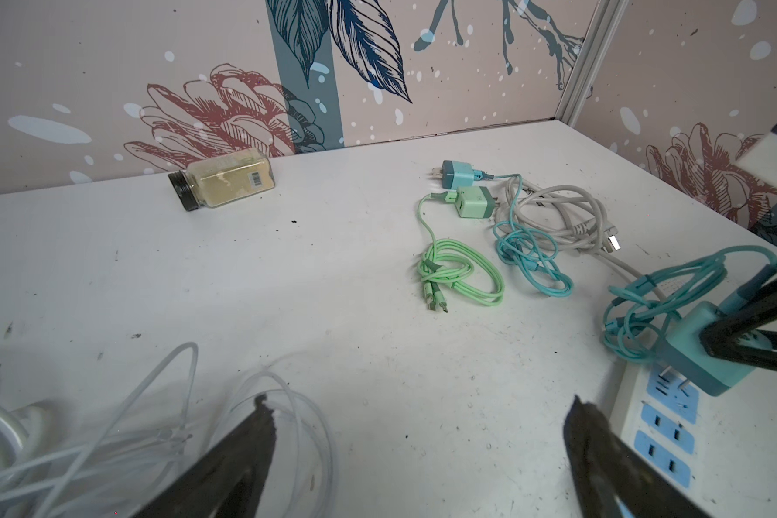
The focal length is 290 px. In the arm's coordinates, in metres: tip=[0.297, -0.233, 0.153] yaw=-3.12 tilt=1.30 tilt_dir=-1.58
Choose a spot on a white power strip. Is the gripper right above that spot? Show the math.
White power strip: at (657, 430)
Where the gripper would land: (391, 509)
Offset right in the image ≈ 0.190 m
Offset up in the image ≈ 0.038 m
Image right, in the arm's axes = (cos(yaw), sin(yaw)) = (cos(-3.12), sin(-3.12)) = (-1.000, -0.022)
Image up, in the arm's axes = (-sin(yaw), cos(yaw)) = (0.022, -1.000)
Move = offset right × image right + offset up × image up = 0.190 × (-1.000, -0.022) + 0.038 × (0.022, -1.000) = (-0.189, -0.042) m
New position = tip + move = (0.297, -0.233) + (-0.189, -0.042) = (0.108, -0.275) m
Distance to move = √((-0.189)² + (-0.042)²) = 0.194 m
Lined up (within 0.02 m)? 0.194 ≥ 0.02, so no
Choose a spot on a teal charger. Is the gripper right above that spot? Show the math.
Teal charger: at (457, 172)
Where the gripper would land: (391, 509)
Offset right in the image ≈ 0.077 m
Offset up in the image ≈ 0.360 m
Image right, in the arm's axes = (cos(yaw), sin(yaw)) = (cos(-3.12), sin(-3.12)) = (-1.000, -0.022)
Image up, in the arm's axes = (-sin(yaw), cos(yaw)) = (0.022, -1.000)
Move = offset right × image right + offset up × image up = 0.077 × (-1.000, -0.022) + 0.360 × (0.022, -1.000) = (-0.069, -0.362) m
New position = tip + move = (0.297, -0.233) + (-0.069, -0.362) = (0.228, -0.595) m
Distance to move = √((-0.069)² + (-0.362)²) = 0.369 m
Lined up (within 0.02 m)? 0.369 ≥ 0.02, so no
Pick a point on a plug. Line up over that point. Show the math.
Plug: at (700, 357)
Where the gripper would land: (391, 509)
Offset right in the image ≈ 0.205 m
Offset up in the image ≈ 0.066 m
Image right, in the arm's axes = (cos(yaw), sin(yaw)) = (cos(-3.12), sin(-3.12)) = (-1.000, -0.022)
Image up, in the arm's axes = (-sin(yaw), cos(yaw)) = (0.022, -1.000)
Move = offset right × image right + offset up × image up = 0.205 × (-1.000, -0.022) + 0.066 × (0.022, -1.000) = (-0.204, -0.071) m
New position = tip + move = (0.297, -0.233) + (-0.204, -0.071) = (0.093, -0.304) m
Distance to move = √((-0.204)² + (-0.071)²) = 0.216 m
Lined up to begin with (within 0.02 m)? 0.216 ≥ 0.02, so no
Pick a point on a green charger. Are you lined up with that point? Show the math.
Green charger: at (471, 202)
Where the gripper would land: (391, 509)
Offset right in the image ≈ 0.089 m
Offset up in the image ≈ 0.294 m
Image right, in the arm's axes = (cos(yaw), sin(yaw)) = (cos(-3.12), sin(-3.12)) = (-1.000, -0.022)
Image up, in the arm's axes = (-sin(yaw), cos(yaw)) = (0.022, -1.000)
Move = offset right × image right + offset up × image up = 0.089 × (-1.000, -0.022) + 0.294 × (0.022, -1.000) = (-0.083, -0.296) m
New position = tip + move = (0.297, -0.233) + (-0.083, -0.296) = (0.214, -0.529) m
Distance to move = √((-0.083)² + (-0.296)²) = 0.307 m
Lined up (within 0.02 m)? 0.307 ≥ 0.02, so no
